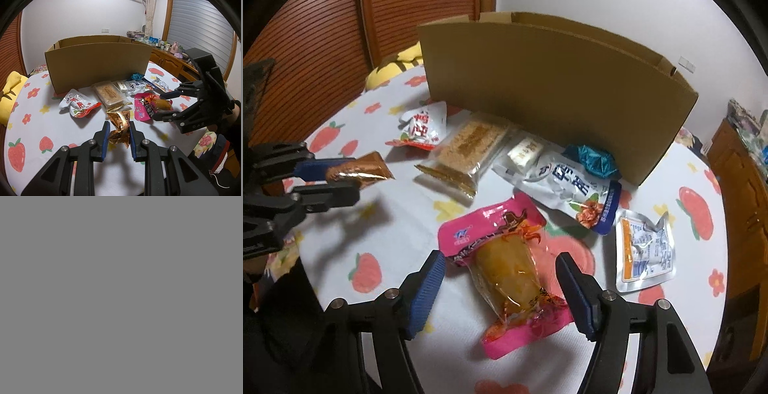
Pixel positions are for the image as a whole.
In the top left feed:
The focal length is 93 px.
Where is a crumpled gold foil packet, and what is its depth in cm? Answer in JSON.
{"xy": [118, 129], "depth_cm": 10.5}
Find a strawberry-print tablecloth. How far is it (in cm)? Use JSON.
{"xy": [44, 120], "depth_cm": 15.2}
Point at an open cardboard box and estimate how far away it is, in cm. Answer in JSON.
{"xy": [97, 63], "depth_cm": 21.5}
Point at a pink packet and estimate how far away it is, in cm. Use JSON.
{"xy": [143, 108], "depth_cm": 20.9}
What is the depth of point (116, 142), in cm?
10.9
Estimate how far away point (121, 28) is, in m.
1.694
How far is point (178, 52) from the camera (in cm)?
123.9
